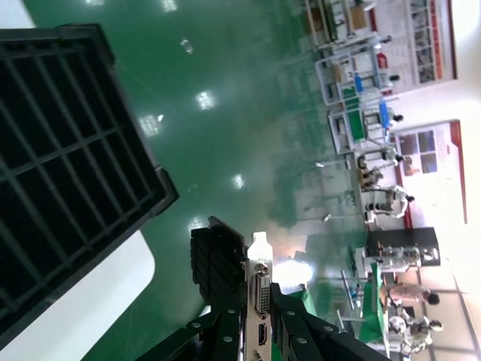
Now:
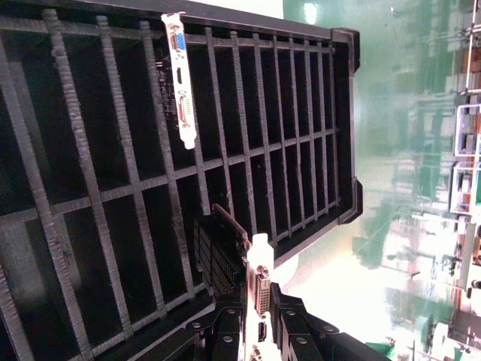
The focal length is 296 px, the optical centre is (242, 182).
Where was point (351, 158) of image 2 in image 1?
[146, 149]
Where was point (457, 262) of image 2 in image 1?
[354, 194]
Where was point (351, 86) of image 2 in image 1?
[117, 80]
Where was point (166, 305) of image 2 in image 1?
out of view
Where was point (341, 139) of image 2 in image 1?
[130, 134]
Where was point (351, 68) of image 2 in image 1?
[107, 61]
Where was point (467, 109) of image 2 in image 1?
[324, 63]
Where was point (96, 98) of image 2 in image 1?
out of view
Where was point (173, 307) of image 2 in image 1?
out of view
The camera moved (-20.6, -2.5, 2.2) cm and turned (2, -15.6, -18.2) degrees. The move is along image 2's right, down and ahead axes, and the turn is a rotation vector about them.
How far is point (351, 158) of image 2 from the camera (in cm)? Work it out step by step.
Same point in image 1: (146, 149)
Lens distortion: small
With the camera's turn undone = (146, 149) rotated by (-2, 15.6, 18.2) degrees = (241, 146)
Shift in x = 241 − 351 = -110 px
Pixels from centre = 241 − 242 = -1 px
Depth = (focal length × move right − pixels from centre × move ahead) ÷ shift = (296 × (-20.6) − (-1) × 2.2) ÷ (-110) = (-6097.6 − (-2.2)) ÷ (-110) = -6095.4 ÷ (-110) = 55.4 cm
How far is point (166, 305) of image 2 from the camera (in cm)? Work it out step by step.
Same point in image 1: out of view, so can't triangulate
Depth ≈ 31.9 cm
